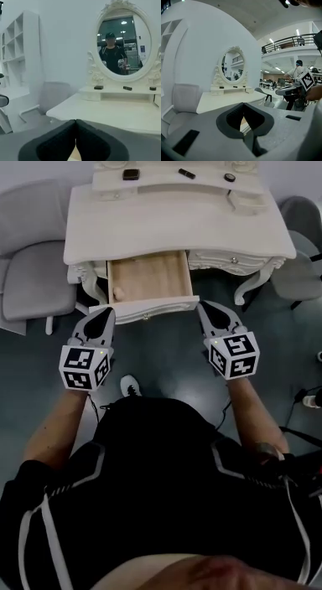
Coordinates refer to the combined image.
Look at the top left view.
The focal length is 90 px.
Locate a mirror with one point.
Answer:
(124,47)

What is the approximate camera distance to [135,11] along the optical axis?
548 millimetres

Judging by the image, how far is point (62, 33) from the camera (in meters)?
0.928

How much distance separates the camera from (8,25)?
1144 millimetres

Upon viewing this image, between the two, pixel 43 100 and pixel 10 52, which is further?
pixel 10 52

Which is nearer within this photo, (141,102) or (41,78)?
(141,102)

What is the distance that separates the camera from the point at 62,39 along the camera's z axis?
941mm

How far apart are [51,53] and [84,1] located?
2.264 feet

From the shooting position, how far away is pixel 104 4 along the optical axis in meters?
0.649

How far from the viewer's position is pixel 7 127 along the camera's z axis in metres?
1.094

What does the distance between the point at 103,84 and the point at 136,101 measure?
305 mm

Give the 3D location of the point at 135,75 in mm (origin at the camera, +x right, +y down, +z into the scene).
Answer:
(435, -38, 659)

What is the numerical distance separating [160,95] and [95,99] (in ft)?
1.534

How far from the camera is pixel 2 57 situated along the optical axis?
4.688 feet

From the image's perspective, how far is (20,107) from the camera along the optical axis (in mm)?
937

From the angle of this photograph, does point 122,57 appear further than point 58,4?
No

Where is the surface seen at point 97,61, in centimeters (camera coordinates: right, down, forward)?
(14.8, -16.2, 76.2)

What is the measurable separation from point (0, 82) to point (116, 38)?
94.42 inches
